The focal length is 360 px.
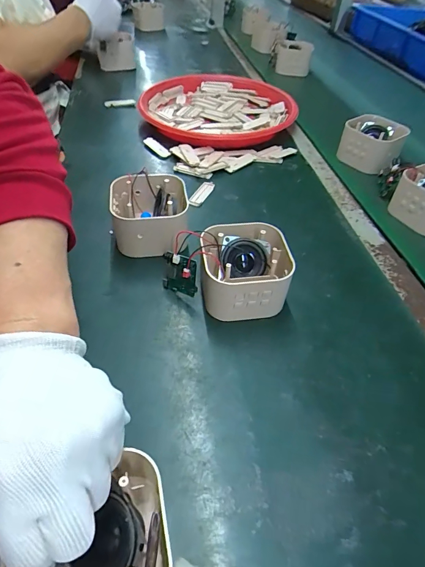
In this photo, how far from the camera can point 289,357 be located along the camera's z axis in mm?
347

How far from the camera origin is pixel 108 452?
0.193 meters

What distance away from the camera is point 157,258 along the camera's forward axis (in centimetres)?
43.4

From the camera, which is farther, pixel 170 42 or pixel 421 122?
pixel 170 42

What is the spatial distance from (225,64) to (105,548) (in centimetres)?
107.9

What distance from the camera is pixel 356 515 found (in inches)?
10.27

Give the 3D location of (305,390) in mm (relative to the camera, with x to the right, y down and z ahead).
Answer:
(83, 96, 324)

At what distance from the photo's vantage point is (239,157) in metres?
0.602

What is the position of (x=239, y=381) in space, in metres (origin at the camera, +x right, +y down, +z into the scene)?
(0.024, 0.089, 0.329)

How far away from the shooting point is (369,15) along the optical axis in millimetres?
1076

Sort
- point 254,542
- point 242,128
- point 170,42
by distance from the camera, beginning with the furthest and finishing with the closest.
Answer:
point 170,42
point 242,128
point 254,542

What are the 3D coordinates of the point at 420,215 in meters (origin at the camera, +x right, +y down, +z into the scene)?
(0.275, -0.090, 0.481)

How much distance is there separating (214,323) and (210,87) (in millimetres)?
613

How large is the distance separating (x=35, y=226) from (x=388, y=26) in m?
1.230

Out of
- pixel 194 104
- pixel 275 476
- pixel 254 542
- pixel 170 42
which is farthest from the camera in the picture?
pixel 170 42

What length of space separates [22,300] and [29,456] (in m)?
0.089

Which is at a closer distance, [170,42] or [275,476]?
[275,476]

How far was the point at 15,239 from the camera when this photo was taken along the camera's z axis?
0.749 feet

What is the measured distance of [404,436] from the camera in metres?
0.302

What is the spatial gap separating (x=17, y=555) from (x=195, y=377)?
18.4cm

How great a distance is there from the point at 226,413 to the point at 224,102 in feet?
2.101

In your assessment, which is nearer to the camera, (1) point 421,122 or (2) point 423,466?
(2) point 423,466

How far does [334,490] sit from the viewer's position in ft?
0.891
